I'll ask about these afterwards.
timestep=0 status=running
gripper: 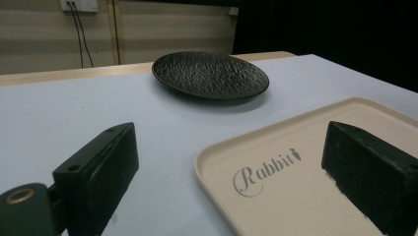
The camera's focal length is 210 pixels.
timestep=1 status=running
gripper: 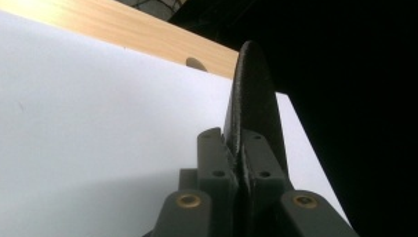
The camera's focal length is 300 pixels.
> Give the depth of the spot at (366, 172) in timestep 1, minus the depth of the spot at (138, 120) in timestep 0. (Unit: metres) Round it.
0.85 m
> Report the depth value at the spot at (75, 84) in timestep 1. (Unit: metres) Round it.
0.26 m
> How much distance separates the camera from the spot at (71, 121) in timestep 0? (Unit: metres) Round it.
0.25 m
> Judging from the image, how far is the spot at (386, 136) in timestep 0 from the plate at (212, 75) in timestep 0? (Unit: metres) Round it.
0.29 m
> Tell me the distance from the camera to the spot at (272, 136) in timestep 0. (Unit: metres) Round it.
0.27 m
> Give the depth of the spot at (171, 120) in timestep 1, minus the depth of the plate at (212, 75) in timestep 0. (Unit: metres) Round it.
-0.08 m
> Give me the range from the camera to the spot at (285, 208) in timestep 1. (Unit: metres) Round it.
0.07 m
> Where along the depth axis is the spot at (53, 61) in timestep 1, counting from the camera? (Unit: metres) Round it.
0.25 m
